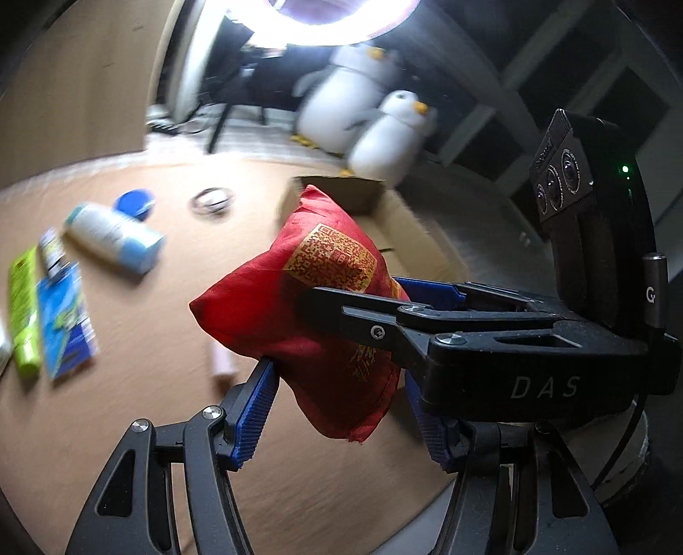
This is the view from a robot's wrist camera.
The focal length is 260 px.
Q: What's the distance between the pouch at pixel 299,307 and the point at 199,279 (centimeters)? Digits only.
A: 17.6
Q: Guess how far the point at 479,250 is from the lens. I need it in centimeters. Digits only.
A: 59.5
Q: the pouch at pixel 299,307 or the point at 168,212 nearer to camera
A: pouch at pixel 299,307
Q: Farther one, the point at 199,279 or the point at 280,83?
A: point at 280,83
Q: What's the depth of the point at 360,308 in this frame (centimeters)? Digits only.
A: 9.5
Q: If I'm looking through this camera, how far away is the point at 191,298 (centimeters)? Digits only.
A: 21.7
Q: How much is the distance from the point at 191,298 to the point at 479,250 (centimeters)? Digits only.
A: 62.5
